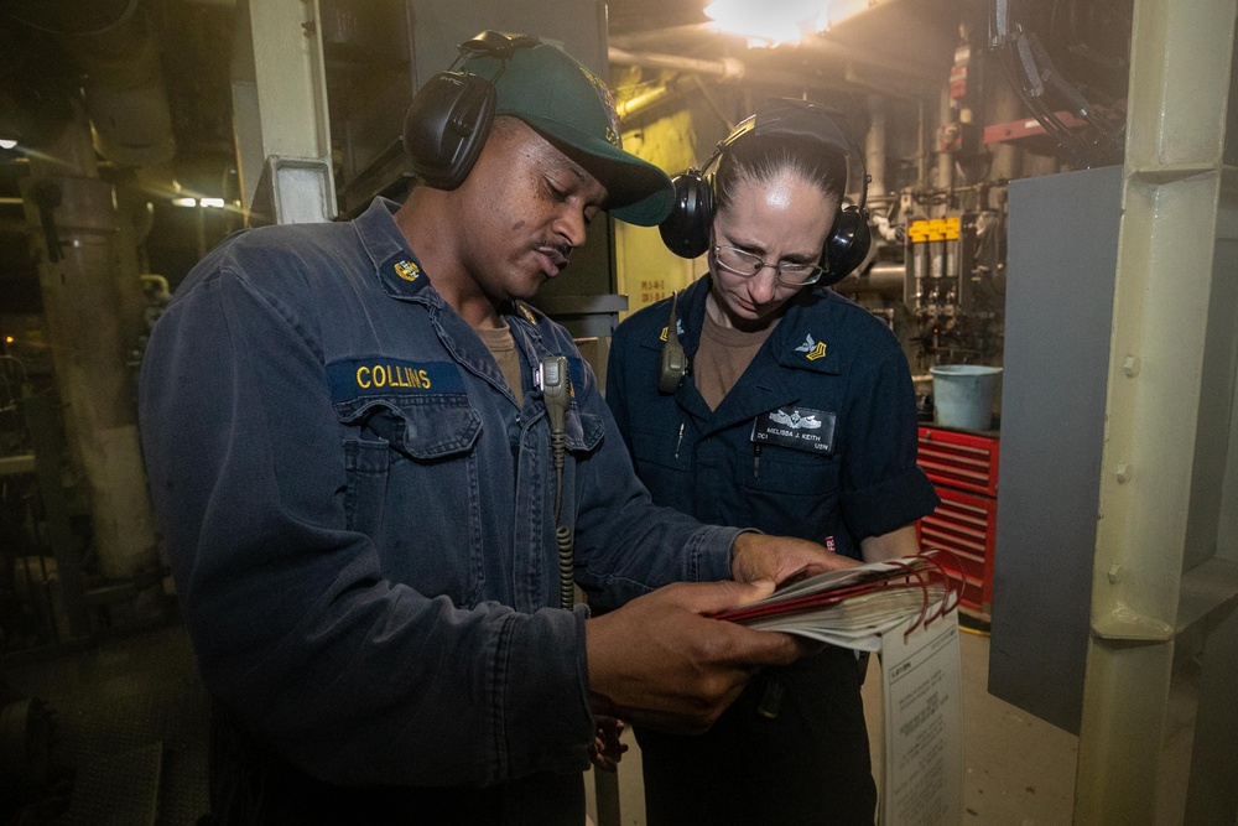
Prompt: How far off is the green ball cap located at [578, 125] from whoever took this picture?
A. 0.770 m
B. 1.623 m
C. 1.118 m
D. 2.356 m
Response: A. 0.770 m

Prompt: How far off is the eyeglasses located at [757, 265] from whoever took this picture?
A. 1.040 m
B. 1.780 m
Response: A. 1.040 m

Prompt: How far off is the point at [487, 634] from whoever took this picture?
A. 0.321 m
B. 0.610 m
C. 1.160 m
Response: B. 0.610 m

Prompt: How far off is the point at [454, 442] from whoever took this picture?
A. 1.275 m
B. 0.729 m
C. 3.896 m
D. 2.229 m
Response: B. 0.729 m

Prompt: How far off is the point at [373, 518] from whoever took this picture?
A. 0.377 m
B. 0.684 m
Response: B. 0.684 m

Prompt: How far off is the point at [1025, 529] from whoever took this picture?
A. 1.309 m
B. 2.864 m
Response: A. 1.309 m

